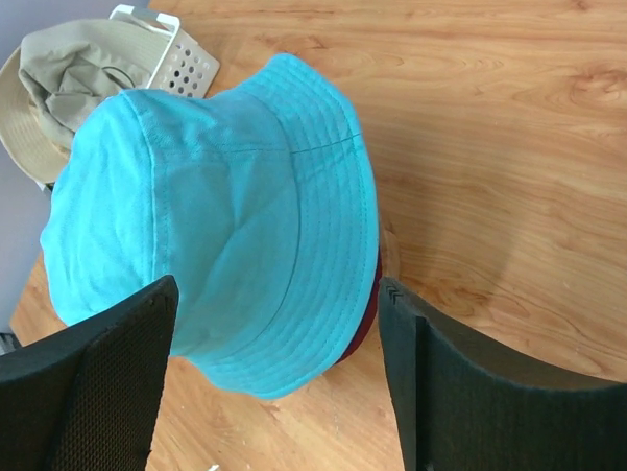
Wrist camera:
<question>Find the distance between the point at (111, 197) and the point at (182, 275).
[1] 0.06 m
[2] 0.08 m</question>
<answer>[1]</answer>
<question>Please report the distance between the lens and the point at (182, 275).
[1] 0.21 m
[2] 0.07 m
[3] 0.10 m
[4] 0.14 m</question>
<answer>[1]</answer>
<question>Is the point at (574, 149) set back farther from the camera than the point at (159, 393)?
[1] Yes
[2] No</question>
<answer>[1]</answer>
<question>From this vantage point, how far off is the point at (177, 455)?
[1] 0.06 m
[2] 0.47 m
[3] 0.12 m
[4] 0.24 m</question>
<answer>[2]</answer>
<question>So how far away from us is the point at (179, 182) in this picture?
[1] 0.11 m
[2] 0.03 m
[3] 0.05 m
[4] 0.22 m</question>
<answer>[4]</answer>
